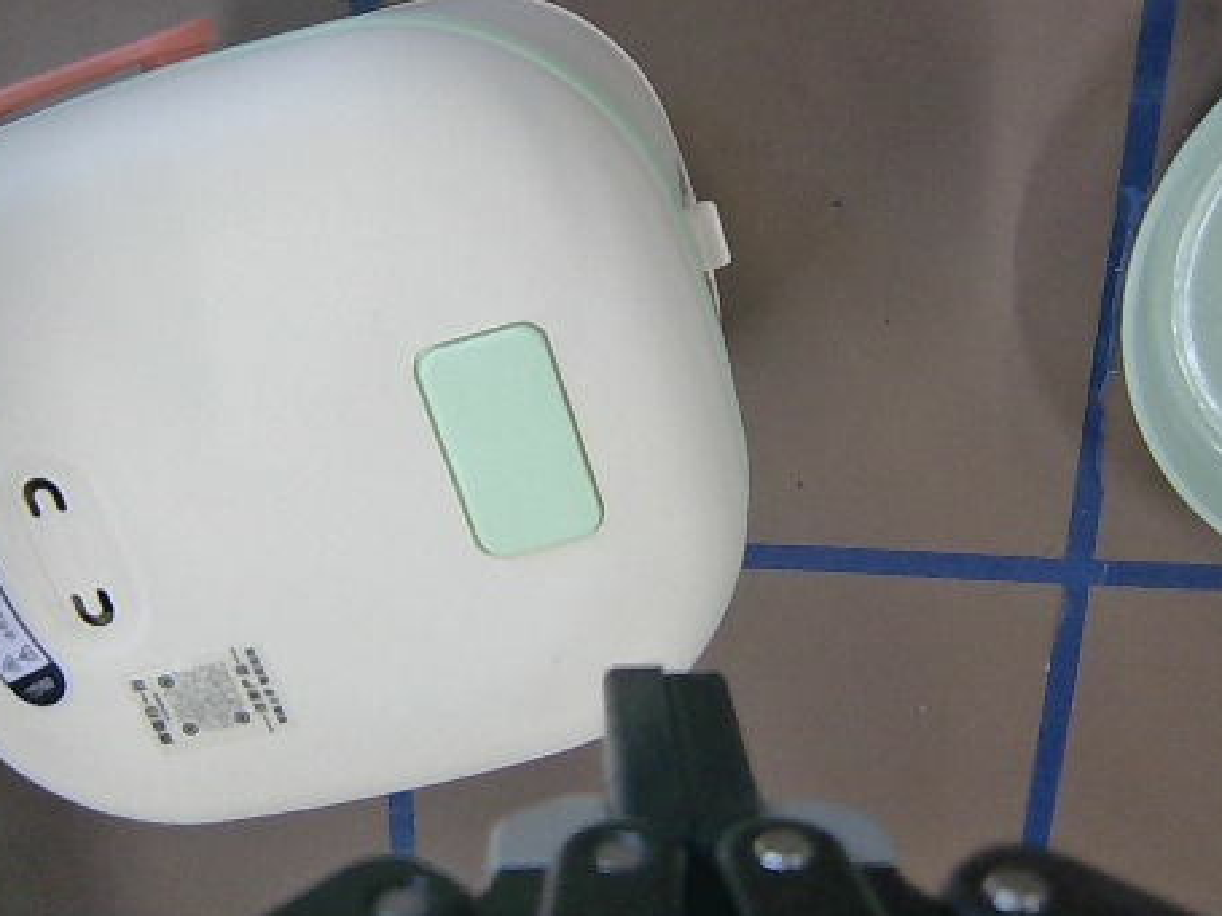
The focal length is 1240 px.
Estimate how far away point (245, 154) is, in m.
0.224
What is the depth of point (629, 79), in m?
0.347
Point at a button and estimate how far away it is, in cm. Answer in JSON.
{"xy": [503, 439], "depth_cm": 23.3}
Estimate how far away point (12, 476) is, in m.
0.242
